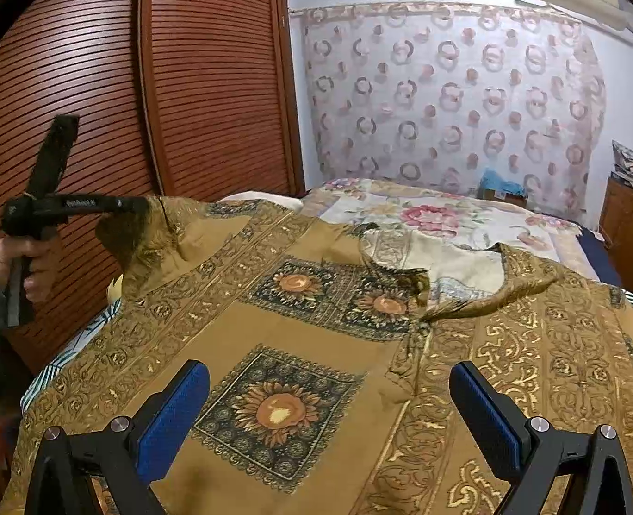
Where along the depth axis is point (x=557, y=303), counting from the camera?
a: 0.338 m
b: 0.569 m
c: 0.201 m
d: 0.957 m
c: 0.201 m
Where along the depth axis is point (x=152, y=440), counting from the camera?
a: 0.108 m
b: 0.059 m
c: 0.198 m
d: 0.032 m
b: 0.059 m
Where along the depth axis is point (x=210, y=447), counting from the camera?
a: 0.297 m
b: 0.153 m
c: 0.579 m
b: 0.153 m
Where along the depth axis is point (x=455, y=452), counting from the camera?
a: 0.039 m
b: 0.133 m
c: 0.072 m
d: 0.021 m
b: 0.133 m
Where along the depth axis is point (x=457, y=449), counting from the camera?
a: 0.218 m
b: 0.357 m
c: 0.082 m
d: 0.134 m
d: 0.134 m
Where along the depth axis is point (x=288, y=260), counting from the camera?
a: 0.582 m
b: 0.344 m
b: 0.344 m
